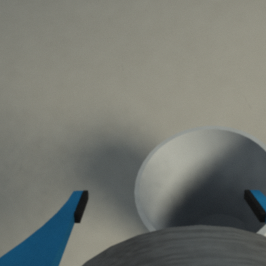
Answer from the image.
1. Which is closer to where the photo was taken from, the cup at (207, 180) or the point at (1, 56)?
The cup at (207, 180), I think.
2. Which is closer to where the photo was taken from, the point at (24, 124) or the point at (92, 26)?
The point at (24, 124), I think.
3. Which is closer to where the photo was taken from, the point at (70, 261) or the point at (109, 24)?
The point at (70, 261), I think.
4. Checking: how far is the point at (82, 11) from my camera right now?
It's roughly 62.8 cm from the lens.
5. Could you work out the distance between the point at (24, 124) and the point at (96, 6)?
About 31.1 cm apart.
6. Is the point at (96, 6) more distant from the camera than 100 cm?
no
7. Estimate how far the point at (82, 11) lies from the cup at (207, 180) in the physical scene.
approx 50.0 cm
